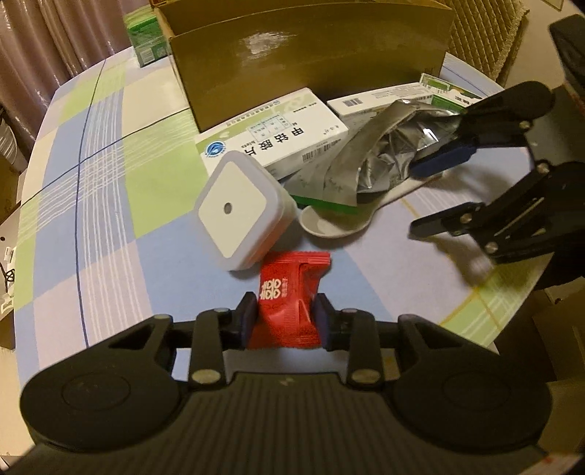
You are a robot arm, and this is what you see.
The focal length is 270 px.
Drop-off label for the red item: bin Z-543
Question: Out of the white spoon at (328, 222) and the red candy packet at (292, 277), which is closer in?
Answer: the red candy packet

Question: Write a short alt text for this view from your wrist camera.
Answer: A black gripper holds a small red item over a striped tablecloth scattered with packages, a spoon and a cardboard box.

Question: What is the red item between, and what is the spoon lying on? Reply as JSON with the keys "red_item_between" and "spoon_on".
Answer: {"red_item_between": "your gripper's fingers", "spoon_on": "the striped tablecloth"}

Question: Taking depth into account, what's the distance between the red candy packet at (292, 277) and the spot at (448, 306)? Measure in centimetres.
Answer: about 11.6 centimeters

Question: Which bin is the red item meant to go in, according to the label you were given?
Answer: The red item should go in bin Z-543.

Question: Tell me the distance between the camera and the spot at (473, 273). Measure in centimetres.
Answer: about 17.3 centimeters

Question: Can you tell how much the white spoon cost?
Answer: No, I can't tell the spoon's price from this photo.

